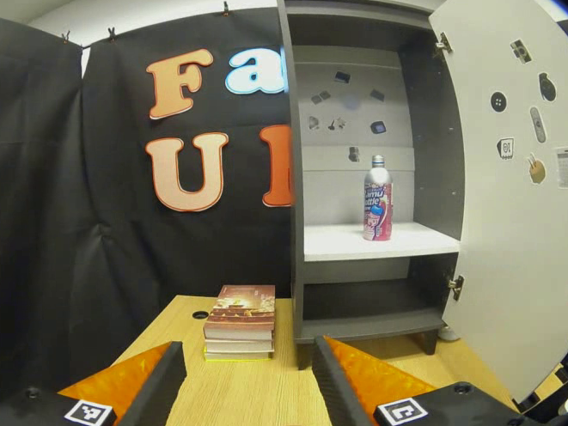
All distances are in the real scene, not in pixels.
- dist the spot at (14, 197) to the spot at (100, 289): 178 mm.
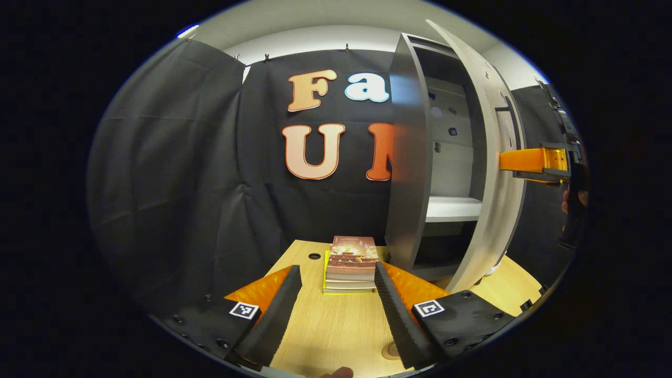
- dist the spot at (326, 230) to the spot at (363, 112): 711 mm.
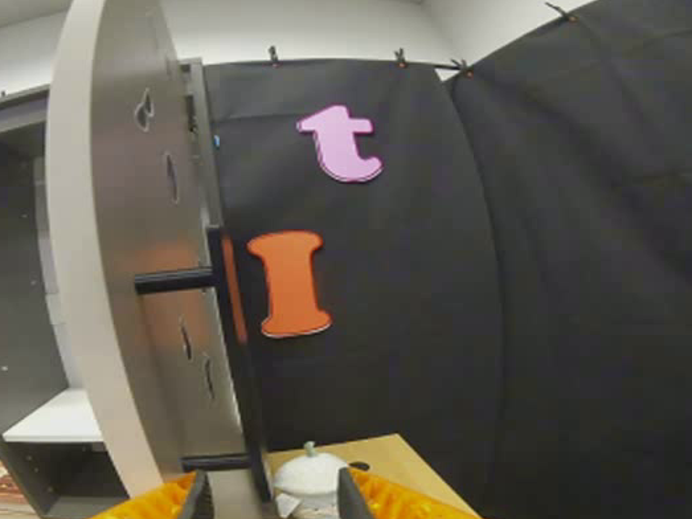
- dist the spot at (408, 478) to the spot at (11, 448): 719 mm.
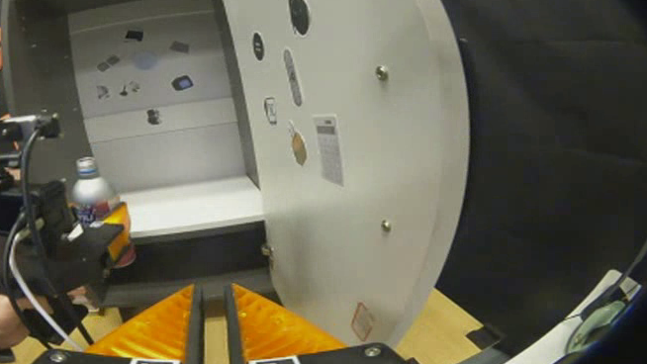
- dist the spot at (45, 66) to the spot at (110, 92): 209 mm.
